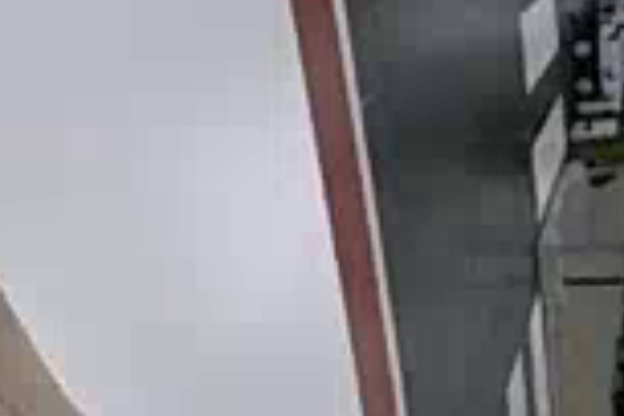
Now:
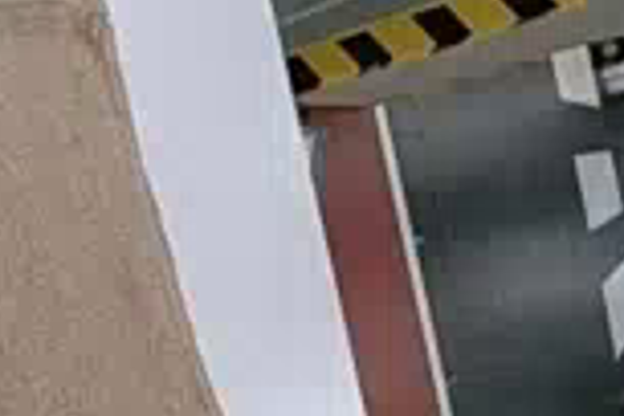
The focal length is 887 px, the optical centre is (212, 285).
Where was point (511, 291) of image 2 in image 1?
[432, 15]
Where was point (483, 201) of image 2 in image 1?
out of view
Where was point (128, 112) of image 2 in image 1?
out of view
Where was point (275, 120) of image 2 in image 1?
out of view
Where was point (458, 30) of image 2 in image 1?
out of view
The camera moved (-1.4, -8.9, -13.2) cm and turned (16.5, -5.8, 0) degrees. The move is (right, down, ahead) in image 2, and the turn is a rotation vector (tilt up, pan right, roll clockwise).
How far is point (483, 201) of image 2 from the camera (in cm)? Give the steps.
Match in image 1: out of view, so can't triangulate
Depth ≈ 410.8 cm
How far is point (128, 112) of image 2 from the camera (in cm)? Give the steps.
Match in image 1: out of view, so can't triangulate
Depth ≈ 38.8 cm
